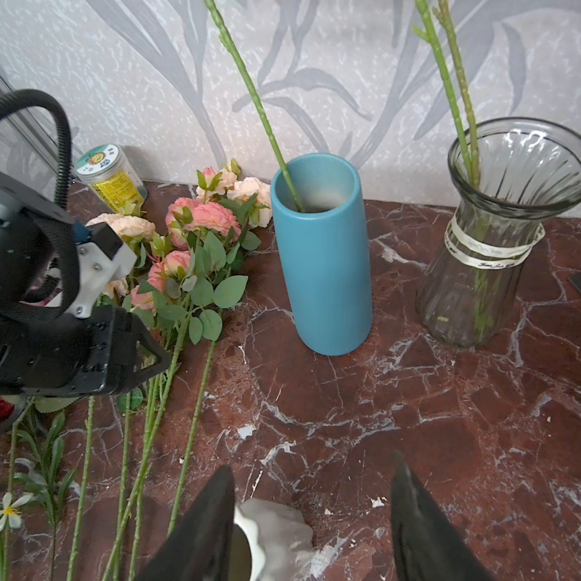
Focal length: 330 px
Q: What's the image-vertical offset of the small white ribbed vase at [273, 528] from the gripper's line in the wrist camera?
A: Down 4.6in.
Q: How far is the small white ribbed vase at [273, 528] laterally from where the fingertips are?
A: Left 0.9in.
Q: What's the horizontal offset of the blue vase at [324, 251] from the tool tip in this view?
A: Right 0.3in.
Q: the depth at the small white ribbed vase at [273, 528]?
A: 7.7in.
